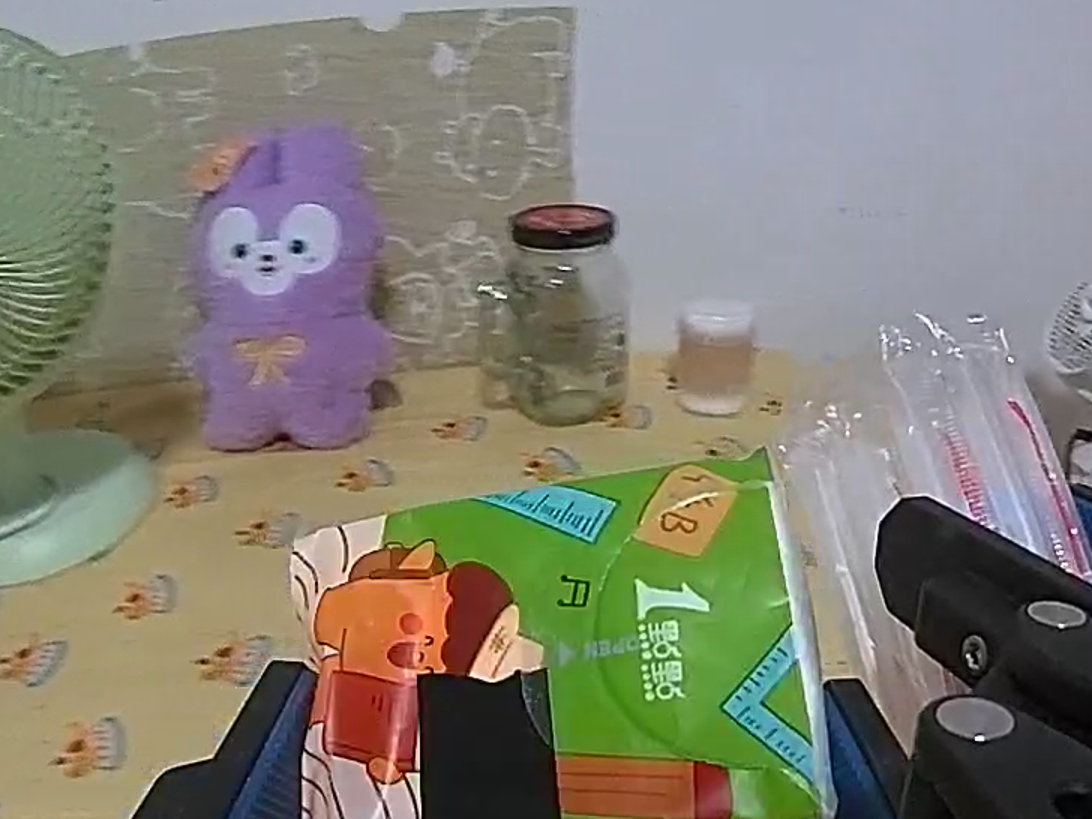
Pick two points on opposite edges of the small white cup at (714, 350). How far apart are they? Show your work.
Real size ~ 8.2 cm
Edge pixels: (708, 414), (720, 302)
Size in the image = sqrt((720 - 708)**2 + (414 - 302)**2) = 113 px
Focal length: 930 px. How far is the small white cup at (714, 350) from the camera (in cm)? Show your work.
Distance = focal length * real size / size in the image = 930 * 8.2 / 113 = 67.5 cm
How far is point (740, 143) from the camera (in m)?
0.69
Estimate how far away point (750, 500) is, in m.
0.12
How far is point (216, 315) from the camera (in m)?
0.59
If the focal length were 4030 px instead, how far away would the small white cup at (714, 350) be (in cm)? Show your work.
Distance = focal length * real size / size in the image = 4030 * 8.2 / 113 = 292.4 cm
